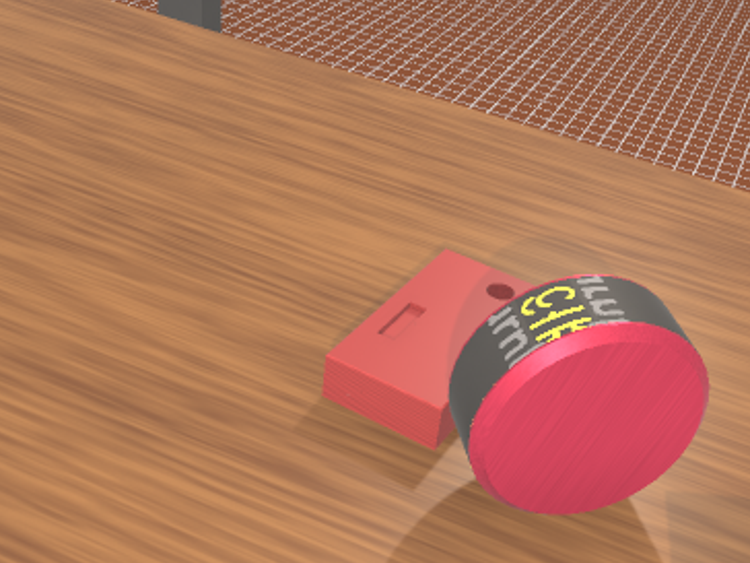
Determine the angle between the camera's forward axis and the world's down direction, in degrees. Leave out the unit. 55
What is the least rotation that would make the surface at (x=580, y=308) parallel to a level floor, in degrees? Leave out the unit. 13
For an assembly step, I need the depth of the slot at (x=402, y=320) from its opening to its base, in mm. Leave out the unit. 3
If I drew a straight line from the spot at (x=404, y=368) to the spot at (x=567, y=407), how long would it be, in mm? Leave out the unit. 81
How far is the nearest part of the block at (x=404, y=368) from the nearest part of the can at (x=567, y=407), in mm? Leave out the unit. 9
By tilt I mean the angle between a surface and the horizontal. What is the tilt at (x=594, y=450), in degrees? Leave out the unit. 90
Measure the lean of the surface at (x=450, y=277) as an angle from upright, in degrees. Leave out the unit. 90
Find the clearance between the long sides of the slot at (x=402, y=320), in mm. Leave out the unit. 8
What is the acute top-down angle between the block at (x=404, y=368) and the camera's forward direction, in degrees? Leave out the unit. 28
